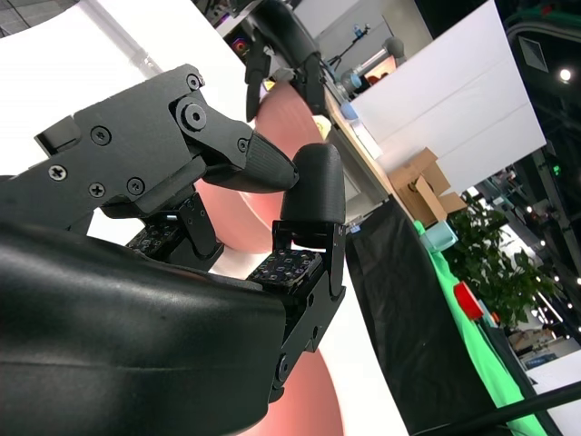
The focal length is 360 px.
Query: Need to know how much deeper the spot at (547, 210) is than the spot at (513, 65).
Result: ~2.18m
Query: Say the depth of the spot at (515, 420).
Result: ~0.69m
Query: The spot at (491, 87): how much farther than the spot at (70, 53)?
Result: ~1.79m
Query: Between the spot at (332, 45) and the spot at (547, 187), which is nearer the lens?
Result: The spot at (332, 45)
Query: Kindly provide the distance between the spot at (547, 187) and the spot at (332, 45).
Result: ~2.99m
